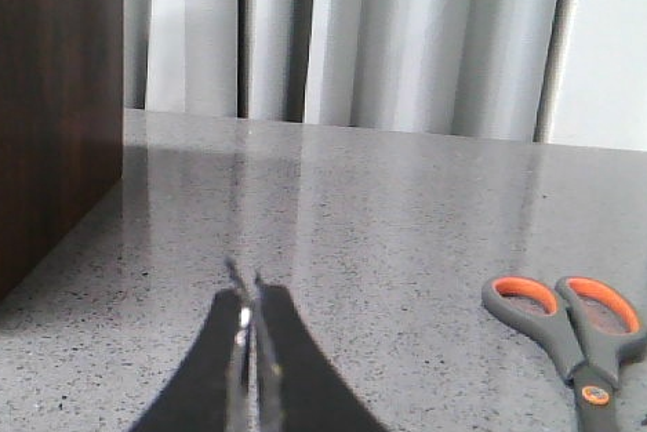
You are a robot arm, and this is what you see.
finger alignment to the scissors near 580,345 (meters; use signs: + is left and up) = -0.16, -0.14
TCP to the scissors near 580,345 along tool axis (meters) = 0.18
